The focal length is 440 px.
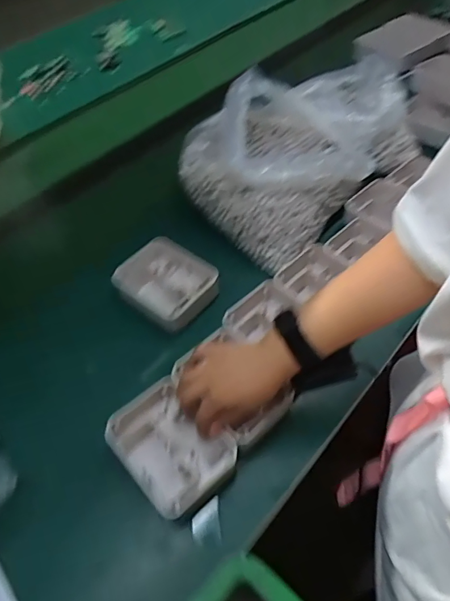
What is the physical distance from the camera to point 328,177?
664 millimetres

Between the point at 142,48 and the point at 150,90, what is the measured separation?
121 mm

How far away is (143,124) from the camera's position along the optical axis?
3.754 feet

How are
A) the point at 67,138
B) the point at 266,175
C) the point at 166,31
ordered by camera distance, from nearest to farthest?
the point at 266,175, the point at 67,138, the point at 166,31

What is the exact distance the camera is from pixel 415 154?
78.7 centimetres

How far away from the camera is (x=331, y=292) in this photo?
428 millimetres

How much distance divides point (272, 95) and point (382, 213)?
277mm

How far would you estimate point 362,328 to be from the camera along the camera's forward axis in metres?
0.424

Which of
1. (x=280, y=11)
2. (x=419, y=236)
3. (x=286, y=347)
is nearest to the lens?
(x=419, y=236)

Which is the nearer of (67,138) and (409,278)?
(409,278)

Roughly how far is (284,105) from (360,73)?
8.26 inches

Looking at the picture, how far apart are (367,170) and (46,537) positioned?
68.8cm

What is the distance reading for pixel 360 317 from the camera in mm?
419

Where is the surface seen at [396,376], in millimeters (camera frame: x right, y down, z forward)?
(226, 100, 580)

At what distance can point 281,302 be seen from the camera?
62.4cm

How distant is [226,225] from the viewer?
0.680 metres

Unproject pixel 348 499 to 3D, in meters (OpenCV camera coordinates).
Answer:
(0.170, 0.274, 0.604)

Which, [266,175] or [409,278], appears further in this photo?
[266,175]

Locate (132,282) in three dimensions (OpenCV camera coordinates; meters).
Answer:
(-0.130, -0.025, 0.618)

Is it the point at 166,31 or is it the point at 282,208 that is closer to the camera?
the point at 282,208

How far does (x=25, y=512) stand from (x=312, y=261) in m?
0.496

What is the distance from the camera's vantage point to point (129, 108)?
107.6 centimetres

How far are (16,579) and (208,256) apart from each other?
18.30 inches
